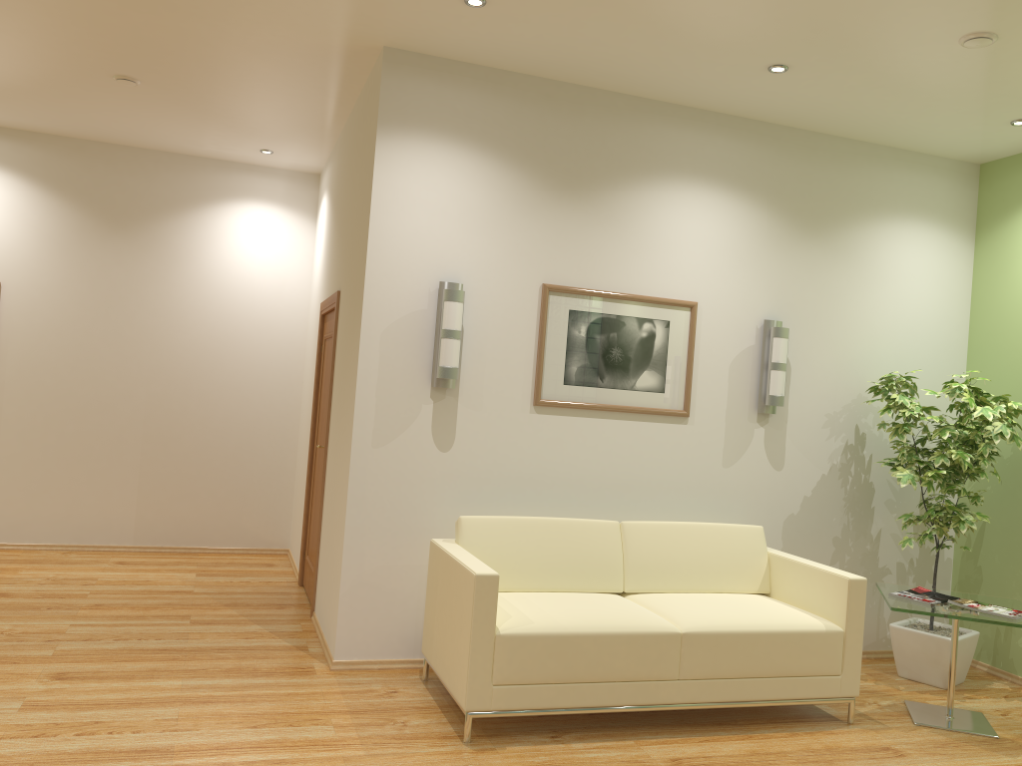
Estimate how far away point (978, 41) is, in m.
4.121
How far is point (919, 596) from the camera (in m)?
4.723
